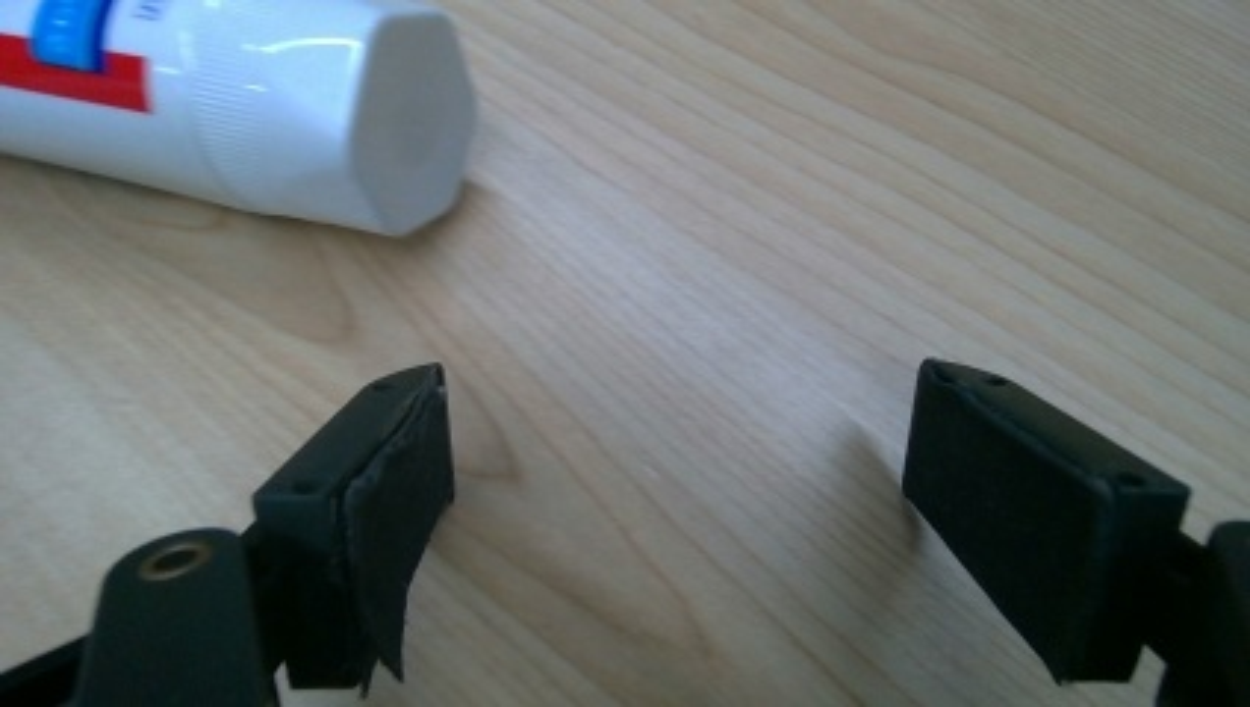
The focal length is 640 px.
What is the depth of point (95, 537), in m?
0.103
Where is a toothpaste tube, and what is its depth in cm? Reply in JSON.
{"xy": [266, 107], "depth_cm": 9.1}
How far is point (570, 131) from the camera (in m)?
0.135
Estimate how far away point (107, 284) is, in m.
0.120
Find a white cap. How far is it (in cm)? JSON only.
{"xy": [331, 89], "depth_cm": 8.9}
